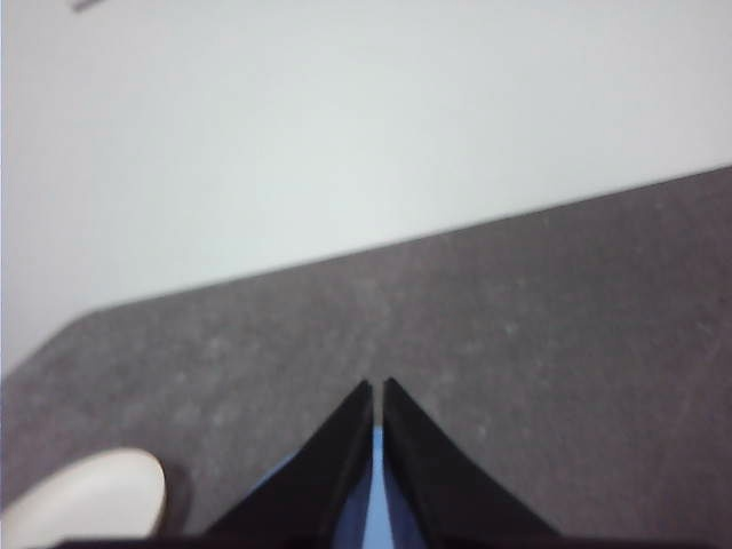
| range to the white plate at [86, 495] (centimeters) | 52 |
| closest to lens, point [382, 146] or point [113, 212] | point [382, 146] |
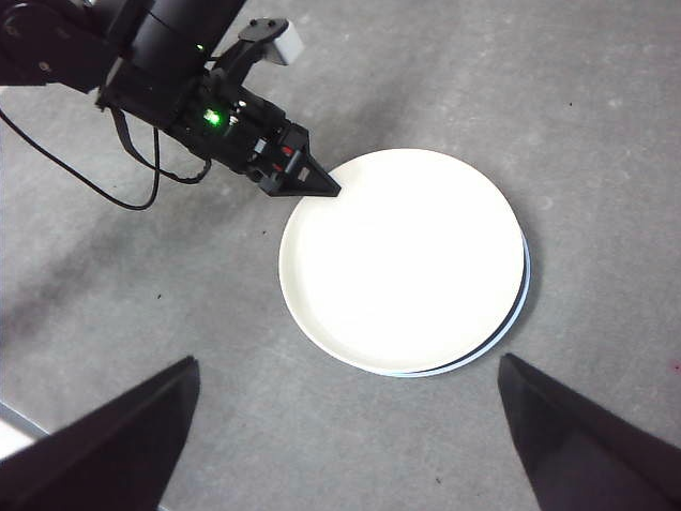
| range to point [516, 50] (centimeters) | 55 |
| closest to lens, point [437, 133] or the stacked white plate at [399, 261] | stacked white plate at [399, 261] |
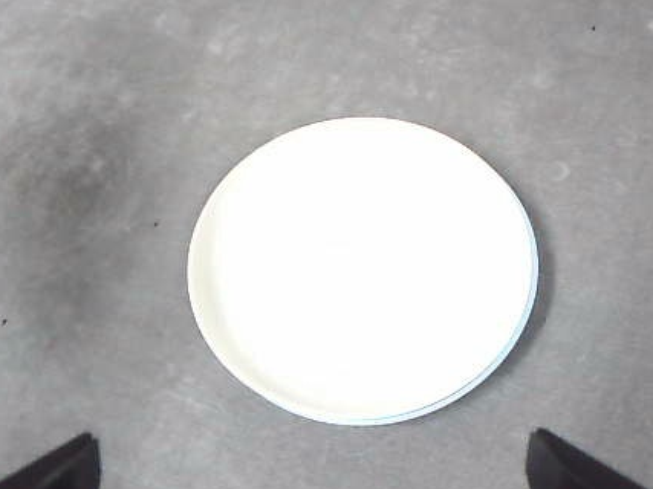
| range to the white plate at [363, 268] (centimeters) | 44 |
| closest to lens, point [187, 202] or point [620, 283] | point [620, 283] |
